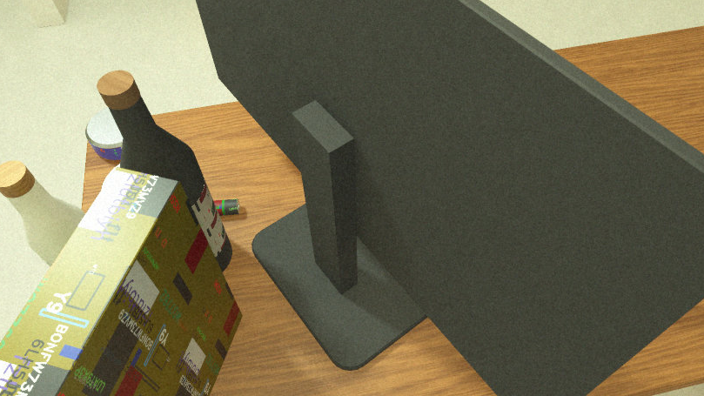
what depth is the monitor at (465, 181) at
Around 34.1 cm.
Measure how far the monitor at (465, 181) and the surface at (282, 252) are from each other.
It's about 39.6 cm.
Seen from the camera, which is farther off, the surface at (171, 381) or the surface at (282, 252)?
Farther: the surface at (282, 252)
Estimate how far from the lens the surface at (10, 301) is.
About 166.7 cm.
